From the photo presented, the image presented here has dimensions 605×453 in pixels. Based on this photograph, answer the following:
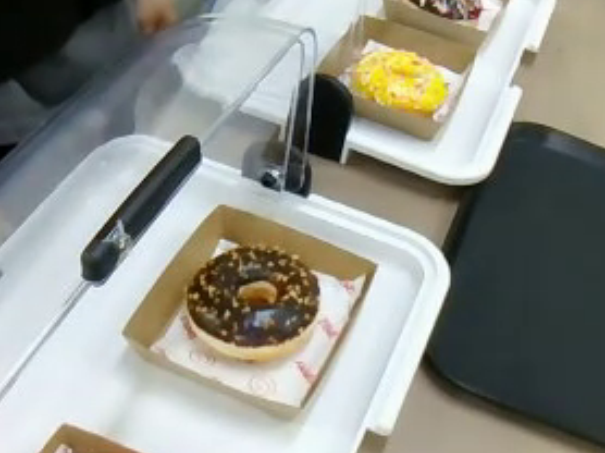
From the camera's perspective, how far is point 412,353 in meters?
0.518

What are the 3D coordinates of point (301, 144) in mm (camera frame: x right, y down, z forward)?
(-1, -62, 589)

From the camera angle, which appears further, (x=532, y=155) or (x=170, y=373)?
(x=532, y=155)

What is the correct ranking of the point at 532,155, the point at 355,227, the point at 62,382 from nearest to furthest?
the point at 62,382, the point at 355,227, the point at 532,155

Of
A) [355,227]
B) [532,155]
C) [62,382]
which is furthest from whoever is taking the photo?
[532,155]

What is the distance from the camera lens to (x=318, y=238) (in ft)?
1.889

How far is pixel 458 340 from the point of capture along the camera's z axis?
564mm

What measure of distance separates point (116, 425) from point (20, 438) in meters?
0.063

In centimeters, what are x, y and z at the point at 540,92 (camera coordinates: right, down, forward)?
(25.8, -15.1, 82.6)

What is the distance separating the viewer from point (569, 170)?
2.399 feet

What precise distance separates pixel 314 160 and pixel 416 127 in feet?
0.320

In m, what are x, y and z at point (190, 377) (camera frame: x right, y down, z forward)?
(-0.073, 0.096, 0.495)

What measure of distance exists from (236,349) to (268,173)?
0.148 metres

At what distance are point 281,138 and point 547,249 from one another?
243 millimetres

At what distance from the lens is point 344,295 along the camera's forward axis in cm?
57.2

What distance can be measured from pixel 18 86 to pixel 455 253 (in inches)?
16.64

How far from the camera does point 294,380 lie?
0.518 m

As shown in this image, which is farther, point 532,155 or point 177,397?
point 532,155

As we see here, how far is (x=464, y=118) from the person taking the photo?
746mm

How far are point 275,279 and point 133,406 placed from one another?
133mm

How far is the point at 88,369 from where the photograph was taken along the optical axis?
1.665ft

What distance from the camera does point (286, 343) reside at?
51.7cm
